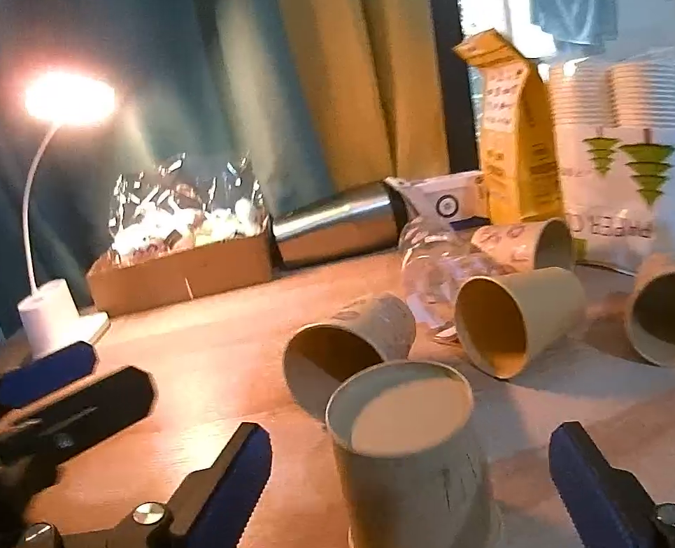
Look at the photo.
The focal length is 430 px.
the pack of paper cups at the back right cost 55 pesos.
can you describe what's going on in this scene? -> a robot gripper is reaching over a wooden table with several paper cups on it, some of them lying on their sides. behind them there's a shiny metallic cylinder, a clear plastic item, a yellow package and a cardboard box with crinkly clear wrapping. a small white lamp glows on the left, and curtains hang at the back.
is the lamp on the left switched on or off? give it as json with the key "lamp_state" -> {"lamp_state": "on"}
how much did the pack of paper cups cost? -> 55 pesos
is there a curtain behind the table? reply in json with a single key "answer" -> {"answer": "yes"}
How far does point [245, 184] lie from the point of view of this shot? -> 59.7 centimeters
